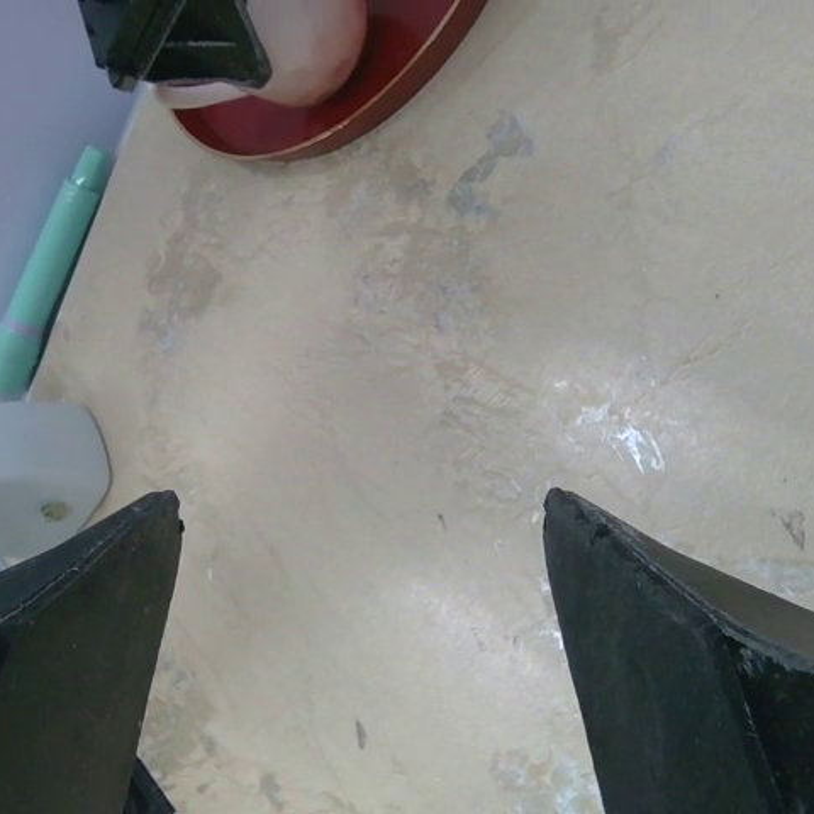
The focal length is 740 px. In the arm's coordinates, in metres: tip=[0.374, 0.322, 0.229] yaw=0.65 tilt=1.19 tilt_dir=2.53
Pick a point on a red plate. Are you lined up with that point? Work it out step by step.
Red plate: pixel (246, 128)
Going straight down, the gripper lands at: (661, 587)
Gap right in the image ≈ -0.232 m
Gap up in the image ≈ 0.315 m
Image right, in the arm's axes = (cos(yaw), sin(yaw)) = (cos(0.65), sin(0.65)) = (0.796, 0.605)
Image up, in the arm's axes = (-sin(yaw), cos(yaw)) = (-0.605, 0.796)
Move = gap right · image right + gap up · image up = -0.232 · (0.796, 0.605) + 0.315 · (-0.605, 0.796) = (-0.375, 0.110) m
Target = tip + move = (0.374, 0.322) + (-0.375, 0.110) = (-0.001, 0.432) m
Length of the move = √((-0.375)² + 0.110²) = 0.391 m
Lined up (within 0.02 m)? 0.391 ≥ 0.02, so no
